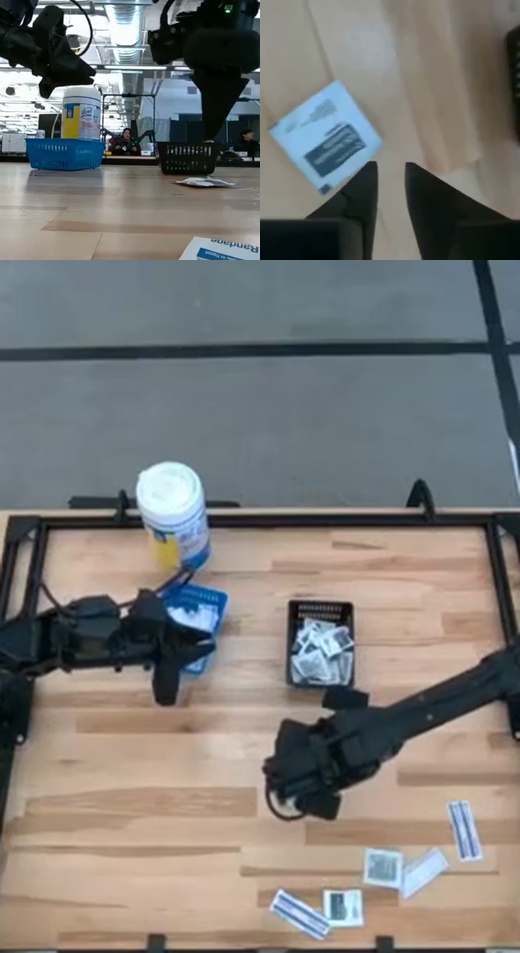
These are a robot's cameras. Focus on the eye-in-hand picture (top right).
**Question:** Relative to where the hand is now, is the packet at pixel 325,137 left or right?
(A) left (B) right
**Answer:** A

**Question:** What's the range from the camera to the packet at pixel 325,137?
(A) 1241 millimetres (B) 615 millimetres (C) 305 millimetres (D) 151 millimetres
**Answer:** D

